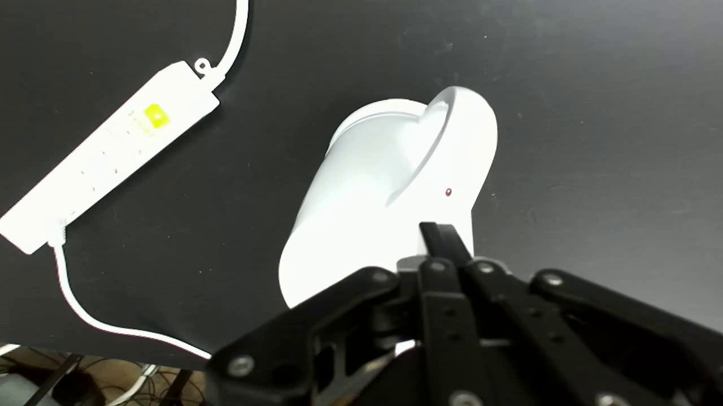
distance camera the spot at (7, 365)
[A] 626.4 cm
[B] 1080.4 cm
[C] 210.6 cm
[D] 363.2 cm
C
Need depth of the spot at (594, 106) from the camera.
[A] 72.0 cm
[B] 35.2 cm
B
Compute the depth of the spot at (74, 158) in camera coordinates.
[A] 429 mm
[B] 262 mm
A
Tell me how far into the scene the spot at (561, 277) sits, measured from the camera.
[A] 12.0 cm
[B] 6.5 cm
A
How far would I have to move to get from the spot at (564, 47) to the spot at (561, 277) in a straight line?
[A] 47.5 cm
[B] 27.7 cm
B
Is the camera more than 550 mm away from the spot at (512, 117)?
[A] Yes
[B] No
B
